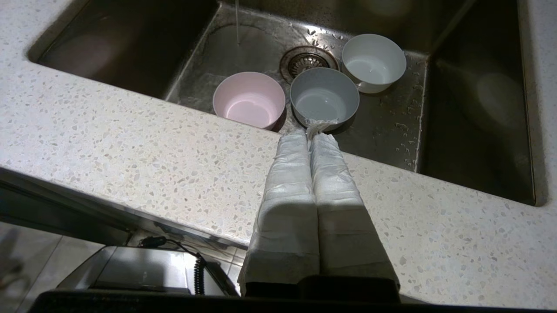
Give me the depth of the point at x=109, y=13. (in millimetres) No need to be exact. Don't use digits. three hundred seventy millimetres
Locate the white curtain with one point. white curtain not found
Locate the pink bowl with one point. x=249, y=100
